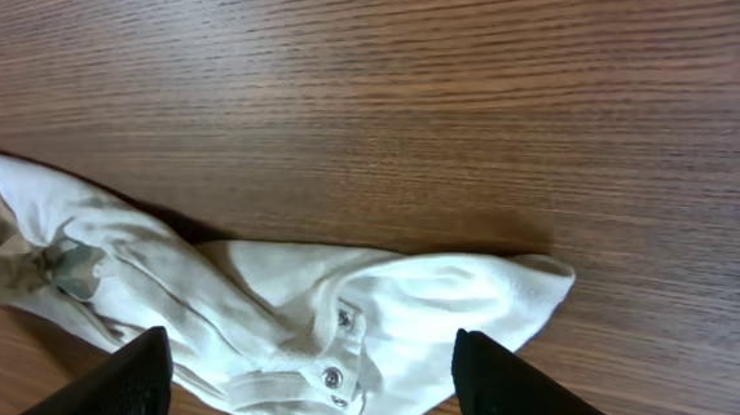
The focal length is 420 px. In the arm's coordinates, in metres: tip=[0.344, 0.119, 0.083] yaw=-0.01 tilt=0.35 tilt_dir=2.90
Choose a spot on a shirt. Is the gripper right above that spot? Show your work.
Shirt: at (299, 301)
Spot straight below the gripper: (397, 205)
Offset right in the picture ~ -0.043 m
Offset up in the picture ~ -0.055 m
Picture right, in the arm's axes = (cos(yaw), sin(yaw)) = (cos(-0.01), sin(-0.01)) = (1.000, -0.010)
Picture up, in the arm's axes = (-sin(yaw), cos(yaw)) = (0.010, 1.000)
Move = offset right * picture right + offset up * picture up = -0.043 * (1.000, -0.010) + (-0.055) * (0.010, 1.000) = (-0.044, -0.055) m
New position = tip + move = (0.344, 0.119) + (-0.044, -0.055) = (0.300, 0.064) m
Distance to move = sqrt((-0.044)**2 + (-0.055)**2) = 0.070 m
Lined up (within 0.02 m)? 0.070 >= 0.02, so no
